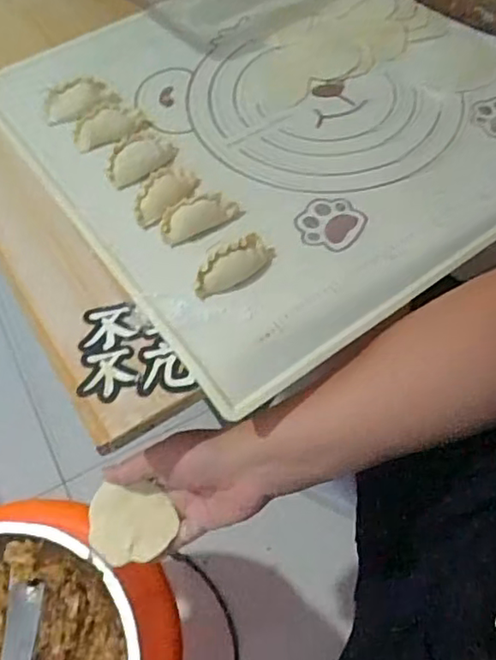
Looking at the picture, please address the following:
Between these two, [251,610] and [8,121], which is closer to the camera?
[8,121]

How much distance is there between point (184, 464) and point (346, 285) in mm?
163

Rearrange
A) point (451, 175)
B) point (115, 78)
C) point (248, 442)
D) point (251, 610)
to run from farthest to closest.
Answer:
point (251, 610) → point (115, 78) → point (451, 175) → point (248, 442)

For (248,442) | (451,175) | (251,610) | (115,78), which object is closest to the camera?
(248,442)

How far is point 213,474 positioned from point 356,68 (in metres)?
0.374

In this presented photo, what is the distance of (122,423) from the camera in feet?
1.220

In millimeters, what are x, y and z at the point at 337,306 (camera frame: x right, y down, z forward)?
(61, -16, 404)

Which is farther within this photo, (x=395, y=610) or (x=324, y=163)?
(x=395, y=610)

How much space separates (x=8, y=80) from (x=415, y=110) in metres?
0.351

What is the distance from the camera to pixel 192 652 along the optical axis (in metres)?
0.781

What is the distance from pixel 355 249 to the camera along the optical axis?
0.430 metres

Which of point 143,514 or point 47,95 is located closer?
point 143,514

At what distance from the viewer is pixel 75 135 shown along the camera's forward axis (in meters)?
0.502

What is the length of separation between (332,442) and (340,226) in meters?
0.157

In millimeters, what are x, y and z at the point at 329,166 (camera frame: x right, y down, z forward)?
(65, -129, 476)

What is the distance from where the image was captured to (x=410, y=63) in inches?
21.02

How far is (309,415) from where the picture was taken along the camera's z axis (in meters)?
0.399

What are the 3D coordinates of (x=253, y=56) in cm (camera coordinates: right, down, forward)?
(0.5, -24.5, 54.8)

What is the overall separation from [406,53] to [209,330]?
33.4 cm

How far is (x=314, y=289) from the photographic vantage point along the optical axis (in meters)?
0.408

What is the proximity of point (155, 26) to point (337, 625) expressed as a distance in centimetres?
74.5

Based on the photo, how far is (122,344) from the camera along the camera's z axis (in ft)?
1.316

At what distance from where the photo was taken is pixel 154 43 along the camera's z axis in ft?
1.800
